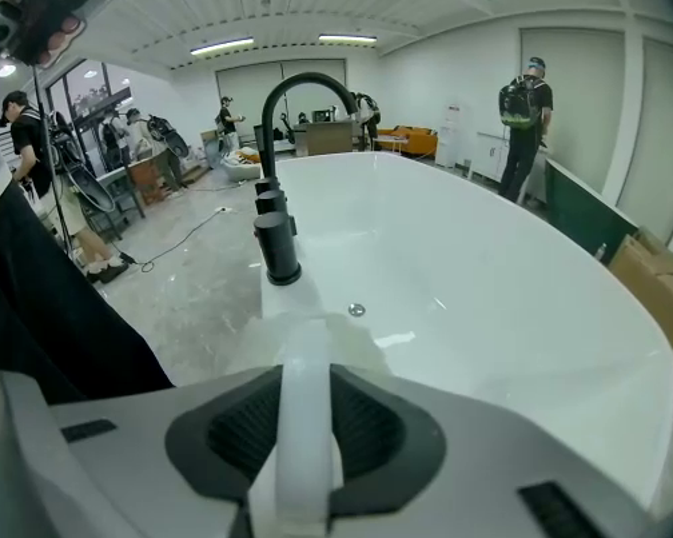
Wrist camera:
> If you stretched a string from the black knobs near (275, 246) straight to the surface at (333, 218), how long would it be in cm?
Roughly 99.0 centimeters.
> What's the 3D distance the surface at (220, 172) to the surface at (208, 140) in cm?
Roughly 102.4 centimeters.
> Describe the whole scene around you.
A large white tub with a dark arched faucet fills the middle of the view, with part of the gripper in the foreground. Around it is a bright room with a pale floor and ceiling lights, where several people, some wearing backpacks, are busy at different spots. A cable runs across the floor on the left, and there are cardboard boxes on the right.
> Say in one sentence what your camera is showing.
A gripper is held in front of a glossy tub with a tall curved faucet, in a large room where several people are standing or working.
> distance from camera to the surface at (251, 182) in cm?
Roughly 272.5 centimeters.
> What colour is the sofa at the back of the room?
Orange
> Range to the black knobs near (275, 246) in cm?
Roughly 22.8 centimeters.
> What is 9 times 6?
54
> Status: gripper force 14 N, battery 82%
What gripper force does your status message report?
14 N
